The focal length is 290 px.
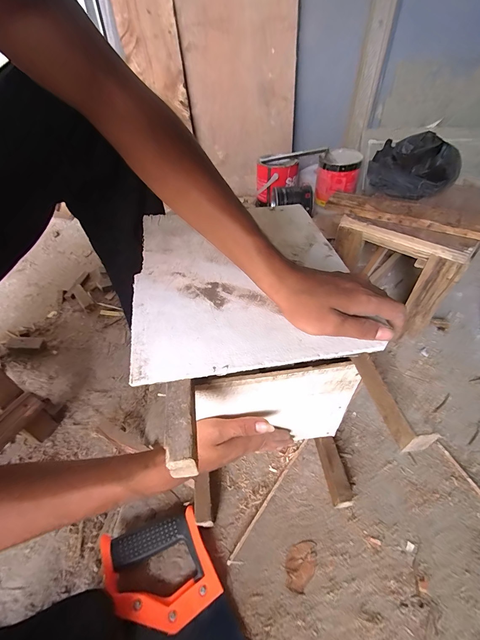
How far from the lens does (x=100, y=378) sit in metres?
0.630

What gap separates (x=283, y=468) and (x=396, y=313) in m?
0.296

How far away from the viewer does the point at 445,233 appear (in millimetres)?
511

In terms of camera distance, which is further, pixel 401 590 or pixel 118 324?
pixel 118 324

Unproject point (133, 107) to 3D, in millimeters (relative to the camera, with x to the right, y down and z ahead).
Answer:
(-100, -199, 272)

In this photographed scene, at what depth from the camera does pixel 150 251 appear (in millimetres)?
391

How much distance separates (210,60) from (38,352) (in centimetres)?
104.3

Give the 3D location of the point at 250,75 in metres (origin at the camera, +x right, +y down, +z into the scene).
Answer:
(0.036, -0.822, 0.974)

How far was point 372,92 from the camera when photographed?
102.0 centimetres

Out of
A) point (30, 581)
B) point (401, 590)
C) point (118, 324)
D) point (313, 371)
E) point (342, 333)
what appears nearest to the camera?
point (342, 333)

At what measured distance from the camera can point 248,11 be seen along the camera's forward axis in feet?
2.891

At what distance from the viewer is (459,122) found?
102.3cm

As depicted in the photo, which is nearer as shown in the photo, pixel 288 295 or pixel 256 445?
pixel 288 295

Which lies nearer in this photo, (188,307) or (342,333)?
(342,333)

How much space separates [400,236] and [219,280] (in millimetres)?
370

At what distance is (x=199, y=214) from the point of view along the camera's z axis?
297 mm

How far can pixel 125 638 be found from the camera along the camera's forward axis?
32.0 centimetres

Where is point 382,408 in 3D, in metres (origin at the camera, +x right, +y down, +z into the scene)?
(0.132, 0.082, 0.268)

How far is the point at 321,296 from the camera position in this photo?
27.8 cm

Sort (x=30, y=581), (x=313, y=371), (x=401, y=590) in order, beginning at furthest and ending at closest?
(x=30, y=581), (x=401, y=590), (x=313, y=371)

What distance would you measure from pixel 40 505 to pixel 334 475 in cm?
35.2

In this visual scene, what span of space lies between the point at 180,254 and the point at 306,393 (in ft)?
0.798

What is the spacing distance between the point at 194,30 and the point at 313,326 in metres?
1.135
